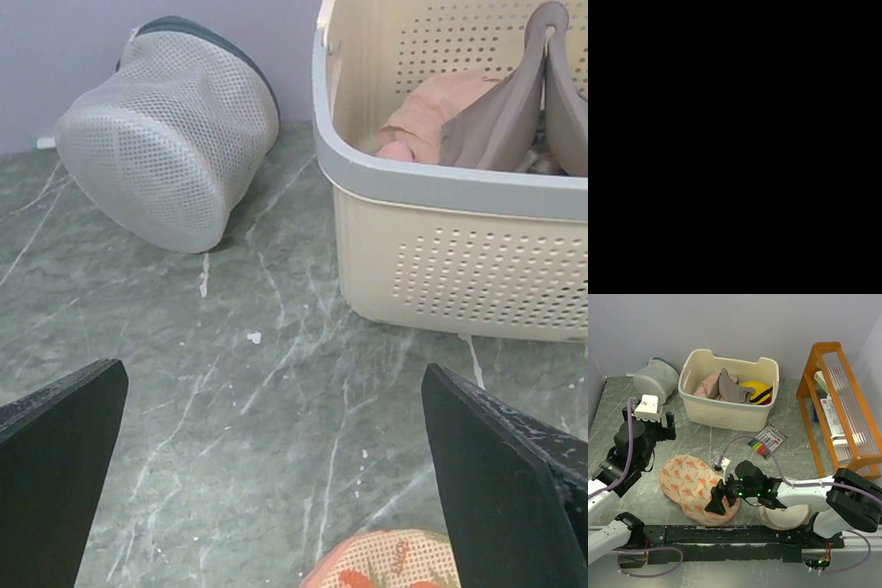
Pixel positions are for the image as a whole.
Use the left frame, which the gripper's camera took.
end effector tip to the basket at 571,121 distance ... 0.289 metres.
